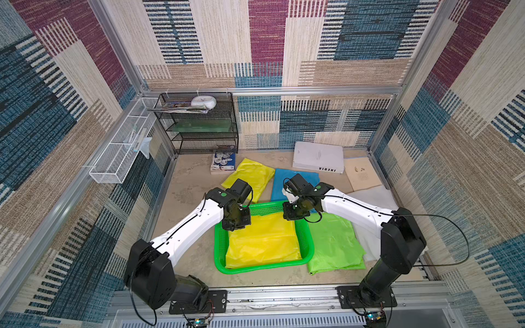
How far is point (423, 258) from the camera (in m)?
0.883
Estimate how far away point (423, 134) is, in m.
0.862
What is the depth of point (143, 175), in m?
0.967
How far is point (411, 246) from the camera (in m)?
0.474
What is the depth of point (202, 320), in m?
0.716
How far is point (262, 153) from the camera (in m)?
1.229
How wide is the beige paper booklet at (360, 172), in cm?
17.4
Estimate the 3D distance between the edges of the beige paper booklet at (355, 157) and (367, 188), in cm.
18.7
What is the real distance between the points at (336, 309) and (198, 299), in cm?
47.6
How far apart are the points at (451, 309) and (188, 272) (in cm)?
96.4
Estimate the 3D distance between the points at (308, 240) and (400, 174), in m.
0.601
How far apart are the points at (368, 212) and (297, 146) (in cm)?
74.1
